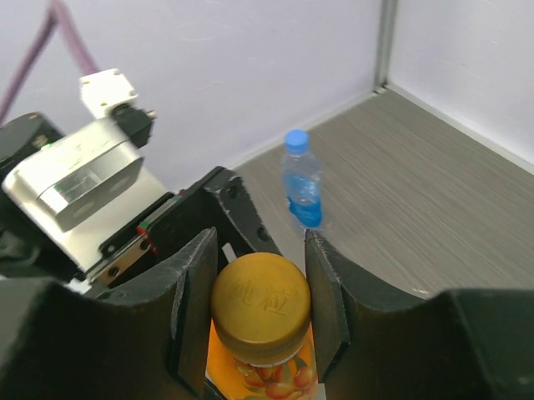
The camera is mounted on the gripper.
> By the rule that equal-sized things look smaller with distance, which of two equal-sized objects at these positions would seem smallest, the blue cap seen at (297, 137) or the squat orange bottle seen at (260, 353)?
(1) the squat orange bottle (2) the blue cap
(2)
> Does a band rising from the image's bottom edge touch the amber cap seen at (260, 295) before it touches the blue cap seen at (297, 137)?
(1) yes (2) no
(1)
